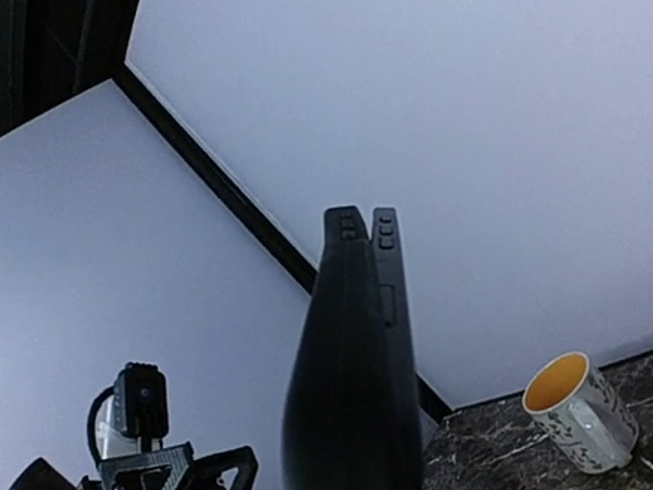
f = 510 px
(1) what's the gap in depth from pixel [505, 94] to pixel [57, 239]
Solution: Depth difference is 0.222 m.
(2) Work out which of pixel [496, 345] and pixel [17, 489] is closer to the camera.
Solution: Pixel [17, 489], by the look of it.
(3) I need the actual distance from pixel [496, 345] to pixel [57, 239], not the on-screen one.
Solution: The distance is about 0.731 m.
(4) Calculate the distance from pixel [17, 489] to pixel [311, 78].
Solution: roughly 0.609 m
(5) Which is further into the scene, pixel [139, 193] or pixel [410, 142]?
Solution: Pixel [139, 193] lies farther out.
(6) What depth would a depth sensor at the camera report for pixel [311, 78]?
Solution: It's roughly 0.700 m from the lens.
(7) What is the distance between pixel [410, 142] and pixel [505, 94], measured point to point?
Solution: Close to 0.156 m.
